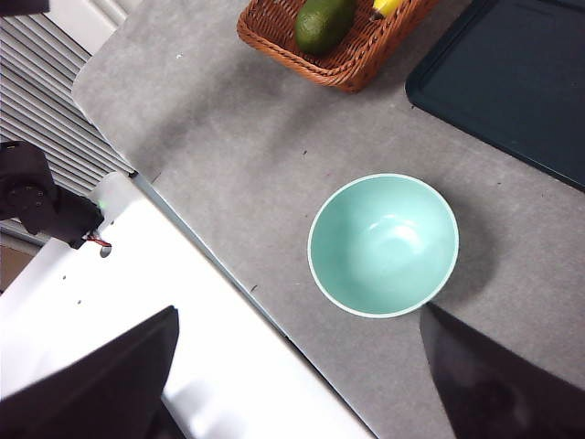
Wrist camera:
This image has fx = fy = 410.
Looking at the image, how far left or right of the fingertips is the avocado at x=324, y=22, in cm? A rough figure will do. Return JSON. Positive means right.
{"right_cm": 3}
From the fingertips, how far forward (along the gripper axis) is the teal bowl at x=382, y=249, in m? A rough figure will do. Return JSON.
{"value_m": 0.24}
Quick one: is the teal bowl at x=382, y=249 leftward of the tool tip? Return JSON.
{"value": false}
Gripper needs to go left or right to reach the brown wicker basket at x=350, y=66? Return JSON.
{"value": "right"}
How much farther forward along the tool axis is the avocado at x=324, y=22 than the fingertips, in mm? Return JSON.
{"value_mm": 398}
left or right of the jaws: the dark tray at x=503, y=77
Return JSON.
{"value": "right"}
